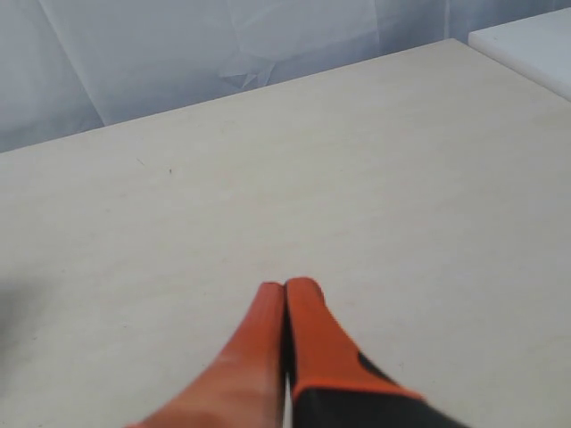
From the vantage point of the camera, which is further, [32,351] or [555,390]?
[32,351]

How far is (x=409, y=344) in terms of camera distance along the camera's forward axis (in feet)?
0.92

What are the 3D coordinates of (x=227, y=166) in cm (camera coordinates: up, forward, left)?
(3.4, 49.6, 6.4)

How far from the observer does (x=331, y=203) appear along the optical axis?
40.6 centimetres

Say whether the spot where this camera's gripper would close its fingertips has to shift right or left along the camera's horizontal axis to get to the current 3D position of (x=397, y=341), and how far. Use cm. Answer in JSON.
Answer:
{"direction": "right", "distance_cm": 7.1}

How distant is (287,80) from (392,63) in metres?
0.17

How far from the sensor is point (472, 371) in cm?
25.9

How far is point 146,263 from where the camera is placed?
39.1 cm

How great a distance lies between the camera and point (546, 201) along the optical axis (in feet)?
1.17

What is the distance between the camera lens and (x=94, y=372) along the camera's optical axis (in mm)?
311

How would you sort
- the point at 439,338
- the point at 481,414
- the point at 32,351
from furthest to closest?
the point at 32,351 > the point at 439,338 > the point at 481,414

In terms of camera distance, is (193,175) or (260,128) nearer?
(193,175)

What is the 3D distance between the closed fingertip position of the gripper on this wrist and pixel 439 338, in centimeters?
19.4

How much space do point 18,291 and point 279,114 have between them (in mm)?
350

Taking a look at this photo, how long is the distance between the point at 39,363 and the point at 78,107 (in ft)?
1.57

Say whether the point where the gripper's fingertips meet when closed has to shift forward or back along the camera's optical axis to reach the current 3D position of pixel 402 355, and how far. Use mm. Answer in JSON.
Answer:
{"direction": "forward", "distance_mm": 155}

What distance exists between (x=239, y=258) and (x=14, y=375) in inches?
7.22

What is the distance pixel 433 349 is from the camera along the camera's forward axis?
0.28 metres

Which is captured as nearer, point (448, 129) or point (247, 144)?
point (448, 129)

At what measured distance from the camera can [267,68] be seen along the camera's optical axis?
70.4 cm

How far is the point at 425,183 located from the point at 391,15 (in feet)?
1.29

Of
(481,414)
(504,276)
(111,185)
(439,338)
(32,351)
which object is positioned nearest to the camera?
(481,414)

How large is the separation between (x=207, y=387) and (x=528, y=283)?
29.0 cm

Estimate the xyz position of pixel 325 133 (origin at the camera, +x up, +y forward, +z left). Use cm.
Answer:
(7.4, 51.3, -4.8)

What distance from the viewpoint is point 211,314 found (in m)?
0.33

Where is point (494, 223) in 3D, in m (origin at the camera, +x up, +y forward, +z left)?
(-0.021, 0.347, -0.165)

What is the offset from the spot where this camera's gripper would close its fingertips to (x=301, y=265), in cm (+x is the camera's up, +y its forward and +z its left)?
(-2.2, 23.2, -1.2)
